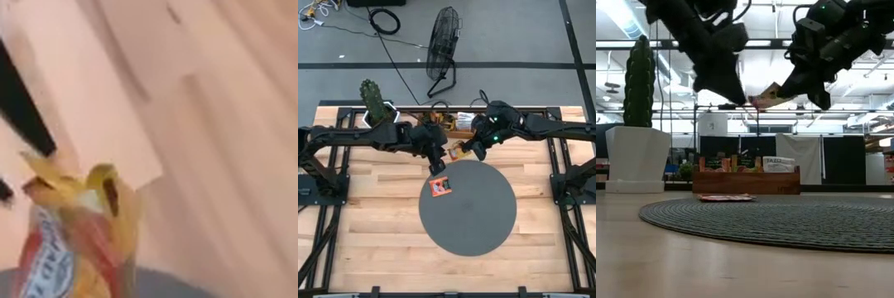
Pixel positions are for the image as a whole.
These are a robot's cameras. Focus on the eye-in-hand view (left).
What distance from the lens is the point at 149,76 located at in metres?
0.383

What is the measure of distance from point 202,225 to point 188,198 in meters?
0.018

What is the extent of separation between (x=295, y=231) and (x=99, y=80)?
6.34 inches

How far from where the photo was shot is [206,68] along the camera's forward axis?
0.370 m

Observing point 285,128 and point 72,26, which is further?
point 72,26

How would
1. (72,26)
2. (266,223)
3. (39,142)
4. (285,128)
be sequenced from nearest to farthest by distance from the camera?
(39,142), (266,223), (285,128), (72,26)

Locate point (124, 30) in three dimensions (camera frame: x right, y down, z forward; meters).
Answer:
(-0.017, -0.074, 0.412)

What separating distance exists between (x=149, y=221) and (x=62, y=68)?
13.7 centimetres

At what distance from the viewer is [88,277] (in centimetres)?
12.8

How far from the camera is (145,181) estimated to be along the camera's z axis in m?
0.346

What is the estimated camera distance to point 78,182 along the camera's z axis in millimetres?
133

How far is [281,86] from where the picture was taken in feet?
1.129

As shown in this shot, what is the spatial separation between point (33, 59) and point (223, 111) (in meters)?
0.150

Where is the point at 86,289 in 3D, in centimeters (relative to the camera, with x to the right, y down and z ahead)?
(-1.3, 2.9, 12.9)

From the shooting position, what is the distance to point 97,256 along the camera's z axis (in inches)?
4.94

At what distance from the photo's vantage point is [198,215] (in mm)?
322

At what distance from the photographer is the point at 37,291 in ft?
0.468

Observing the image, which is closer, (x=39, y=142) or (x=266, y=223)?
(x=39, y=142)

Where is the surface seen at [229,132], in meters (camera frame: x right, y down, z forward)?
(0.041, -0.008, 0.341)

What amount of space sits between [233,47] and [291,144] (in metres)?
0.075

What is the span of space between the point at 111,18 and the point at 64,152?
0.099 metres

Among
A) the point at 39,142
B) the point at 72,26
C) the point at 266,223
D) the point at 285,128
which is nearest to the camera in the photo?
the point at 39,142
